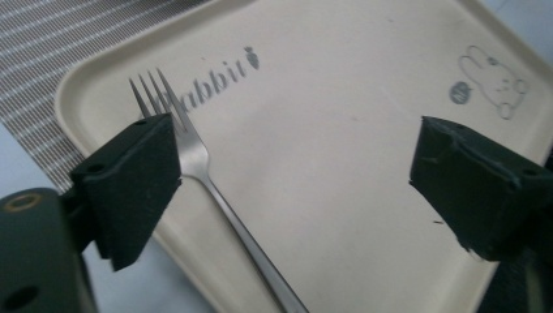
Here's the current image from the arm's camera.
**what is distance of the fork seen at (197, 157) to the camera
[centimetres] Number only.**
17.2

**Depth estimate for point (384, 187), please. [centimetres] Number only.**
20.0

**Please determine how far apart point (500, 228) and the fork seen at (197, 157) are. [centimetres] Number only.**
14.7

**When you look at this photo, can you tell me which of the two, point (500, 228) or point (90, 88), is positioned farther away from the camera that took it?**
point (90, 88)

